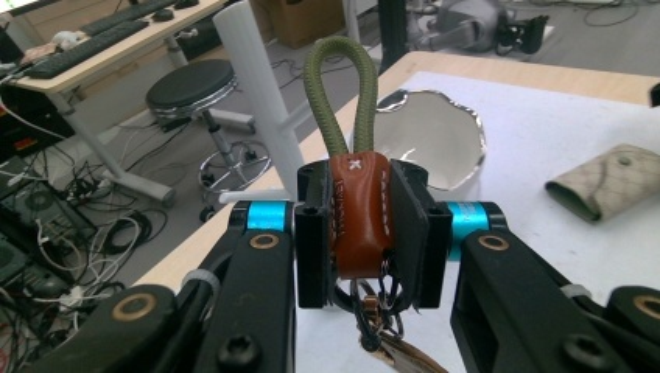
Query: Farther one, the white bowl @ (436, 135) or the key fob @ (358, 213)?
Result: The white bowl.
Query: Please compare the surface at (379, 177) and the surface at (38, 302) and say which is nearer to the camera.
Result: The surface at (379, 177).
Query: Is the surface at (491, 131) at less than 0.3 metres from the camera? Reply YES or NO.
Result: NO.
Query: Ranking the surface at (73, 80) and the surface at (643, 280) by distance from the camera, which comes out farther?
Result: The surface at (73, 80).
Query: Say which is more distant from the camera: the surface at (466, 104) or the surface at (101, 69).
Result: The surface at (101, 69).
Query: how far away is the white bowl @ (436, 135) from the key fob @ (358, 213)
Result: 0.305 metres.
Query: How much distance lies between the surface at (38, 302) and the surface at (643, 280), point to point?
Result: 1.502 metres.
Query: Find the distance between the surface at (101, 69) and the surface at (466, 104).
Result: 1.193 metres.
